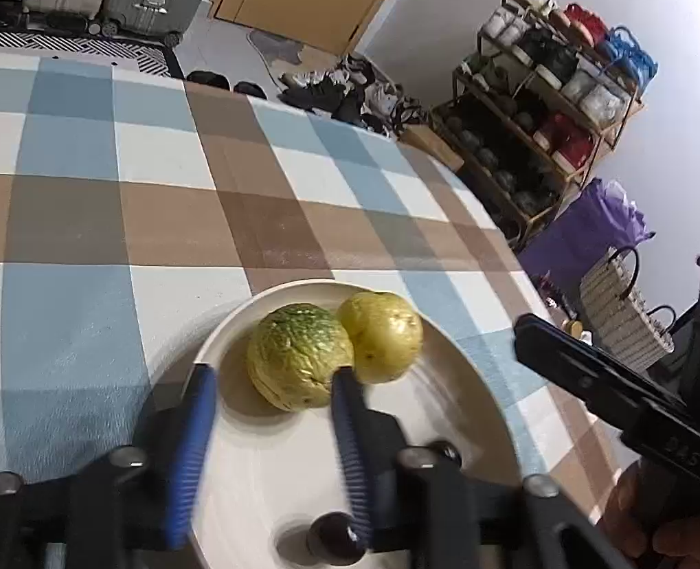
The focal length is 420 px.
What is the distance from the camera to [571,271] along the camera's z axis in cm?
125.0

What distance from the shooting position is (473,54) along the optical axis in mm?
1478

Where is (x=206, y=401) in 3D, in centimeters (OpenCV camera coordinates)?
(-3.7, 3.1, 10.4)

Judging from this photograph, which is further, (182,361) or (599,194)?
(599,194)

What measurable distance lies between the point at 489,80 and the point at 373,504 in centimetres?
170.0

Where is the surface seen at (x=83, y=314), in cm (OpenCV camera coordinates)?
(-11.4, 1.4, 15.6)

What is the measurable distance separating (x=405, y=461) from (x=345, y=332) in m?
0.098

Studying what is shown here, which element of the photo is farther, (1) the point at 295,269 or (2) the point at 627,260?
(2) the point at 627,260

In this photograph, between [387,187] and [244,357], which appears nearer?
[244,357]

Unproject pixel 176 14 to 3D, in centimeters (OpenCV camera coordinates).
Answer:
(-56.9, -95.2, 116.5)

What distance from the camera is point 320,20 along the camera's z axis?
1983 millimetres

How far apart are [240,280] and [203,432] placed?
13.6 centimetres

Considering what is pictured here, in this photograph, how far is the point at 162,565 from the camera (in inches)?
4.61

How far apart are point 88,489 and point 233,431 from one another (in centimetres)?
10.4

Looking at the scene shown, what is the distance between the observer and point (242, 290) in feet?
0.720

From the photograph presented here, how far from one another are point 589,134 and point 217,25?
168.0cm

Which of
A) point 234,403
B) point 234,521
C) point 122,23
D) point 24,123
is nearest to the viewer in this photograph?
point 234,521

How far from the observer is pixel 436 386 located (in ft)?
0.817

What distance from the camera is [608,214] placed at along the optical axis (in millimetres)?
1166

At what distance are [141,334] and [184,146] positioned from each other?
155mm

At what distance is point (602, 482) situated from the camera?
1.056 ft

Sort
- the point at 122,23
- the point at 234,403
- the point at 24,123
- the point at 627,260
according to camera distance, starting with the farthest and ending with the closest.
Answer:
the point at 122,23 → the point at 627,260 → the point at 24,123 → the point at 234,403

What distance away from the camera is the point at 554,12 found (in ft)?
3.801
